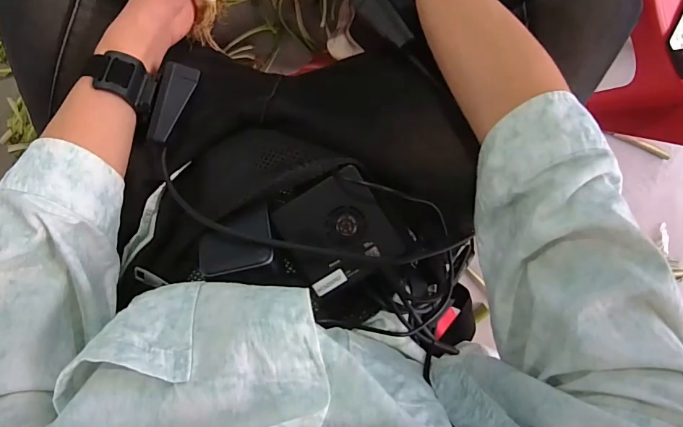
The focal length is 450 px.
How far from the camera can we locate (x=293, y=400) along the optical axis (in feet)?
0.667

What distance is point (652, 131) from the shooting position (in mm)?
680

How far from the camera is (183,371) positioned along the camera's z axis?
20.1cm

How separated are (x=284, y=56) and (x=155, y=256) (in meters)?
0.632

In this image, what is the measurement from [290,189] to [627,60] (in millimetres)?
632

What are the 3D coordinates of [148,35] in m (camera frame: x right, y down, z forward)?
(-0.157, -0.147, 0.321)

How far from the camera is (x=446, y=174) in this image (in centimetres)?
35.7

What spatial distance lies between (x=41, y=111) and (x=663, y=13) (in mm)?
817

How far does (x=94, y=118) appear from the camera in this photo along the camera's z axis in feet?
0.977

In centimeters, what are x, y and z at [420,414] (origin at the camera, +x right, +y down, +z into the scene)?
(4.3, 10.1, 20.7)

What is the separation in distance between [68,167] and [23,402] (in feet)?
0.558

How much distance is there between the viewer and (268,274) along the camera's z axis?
0.313 meters

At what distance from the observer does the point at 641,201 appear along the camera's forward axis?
1.095m

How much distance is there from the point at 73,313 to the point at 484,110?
0.338 metres

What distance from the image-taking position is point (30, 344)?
0.211m

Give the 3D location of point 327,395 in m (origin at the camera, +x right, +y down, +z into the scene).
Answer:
(-0.004, 0.088, 0.204)

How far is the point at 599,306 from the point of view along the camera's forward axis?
21.0cm

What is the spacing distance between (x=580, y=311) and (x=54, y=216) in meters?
0.330
